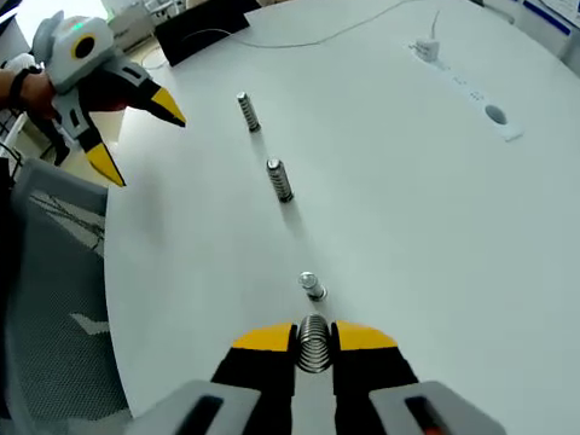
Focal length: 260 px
<question>Guess how far the spring at 311,355 is from the lens. Report lengths in cm. Number only.</question>
<answer>9.4</answer>
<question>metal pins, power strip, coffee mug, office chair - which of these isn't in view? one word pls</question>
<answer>Mug</answer>
<question>Give me the depth of the spot at pixel 475,358. Report lengths in cm. Number only.</question>
<answer>15.6</answer>
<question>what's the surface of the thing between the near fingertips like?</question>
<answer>It has a ridged look made of shiny metal coils.</answer>
<question>What's the depth to the spot at pixel 505,359, in cm? Number only.</question>
<answer>14.4</answer>
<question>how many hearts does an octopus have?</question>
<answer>Three hearts</answer>
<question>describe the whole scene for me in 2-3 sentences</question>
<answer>A gripper with yellow fingertips is holding a metal spring over a white table with three upright metal pins. The two farther pins have springs on them and the nearest one looks bare. A second yellow-tipped gripper is at the upper left, and there's a white power strip toward the back right.</answer>
